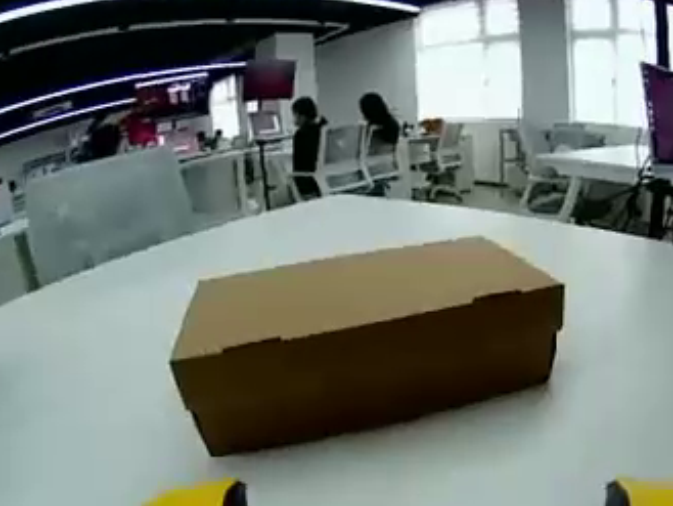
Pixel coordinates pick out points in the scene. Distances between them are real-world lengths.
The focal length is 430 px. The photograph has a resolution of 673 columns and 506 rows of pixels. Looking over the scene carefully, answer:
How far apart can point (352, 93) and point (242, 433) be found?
7.073m

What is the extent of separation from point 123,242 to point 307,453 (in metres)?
0.918

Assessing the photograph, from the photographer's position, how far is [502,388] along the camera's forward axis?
33.1 centimetres

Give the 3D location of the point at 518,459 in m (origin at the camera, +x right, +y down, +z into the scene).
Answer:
(0.124, 0.145, 0.258)

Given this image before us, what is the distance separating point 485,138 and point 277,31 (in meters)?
3.518

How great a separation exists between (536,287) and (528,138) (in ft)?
8.830

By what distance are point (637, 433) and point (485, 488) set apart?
0.134 m

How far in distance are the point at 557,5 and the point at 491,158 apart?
2.264 meters

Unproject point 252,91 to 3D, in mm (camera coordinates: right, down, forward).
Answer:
(-767, -1403, 3547)

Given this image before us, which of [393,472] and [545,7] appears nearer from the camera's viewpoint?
[393,472]

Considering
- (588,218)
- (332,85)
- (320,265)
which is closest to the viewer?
(320,265)

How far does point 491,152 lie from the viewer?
523.7cm

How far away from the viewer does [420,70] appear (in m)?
5.994

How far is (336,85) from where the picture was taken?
7.010m

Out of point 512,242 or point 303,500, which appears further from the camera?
point 512,242

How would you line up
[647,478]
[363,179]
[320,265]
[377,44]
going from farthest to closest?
[377,44] → [363,179] → [320,265] → [647,478]

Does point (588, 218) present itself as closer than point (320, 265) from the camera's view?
No

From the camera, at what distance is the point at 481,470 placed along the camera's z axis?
0.843 ft

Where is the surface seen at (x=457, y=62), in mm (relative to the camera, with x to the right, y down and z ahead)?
(1590, -2733, 5535)

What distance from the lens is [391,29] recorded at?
6003 millimetres

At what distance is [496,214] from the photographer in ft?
3.054

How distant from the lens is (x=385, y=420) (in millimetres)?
321

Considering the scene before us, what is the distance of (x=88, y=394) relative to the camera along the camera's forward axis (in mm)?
405
